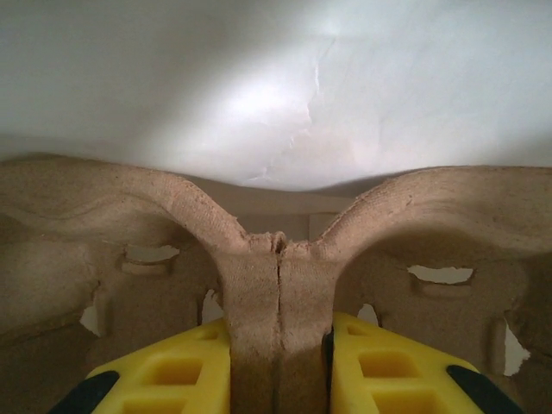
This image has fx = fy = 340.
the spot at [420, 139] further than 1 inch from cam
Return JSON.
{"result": true}
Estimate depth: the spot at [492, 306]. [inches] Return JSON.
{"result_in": 4.3}
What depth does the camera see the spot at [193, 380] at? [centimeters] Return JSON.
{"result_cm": 6.8}
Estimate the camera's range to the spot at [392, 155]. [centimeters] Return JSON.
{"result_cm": 7.7}
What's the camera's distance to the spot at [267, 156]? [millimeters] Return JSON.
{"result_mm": 79}
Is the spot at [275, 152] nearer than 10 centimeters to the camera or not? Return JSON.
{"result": true}
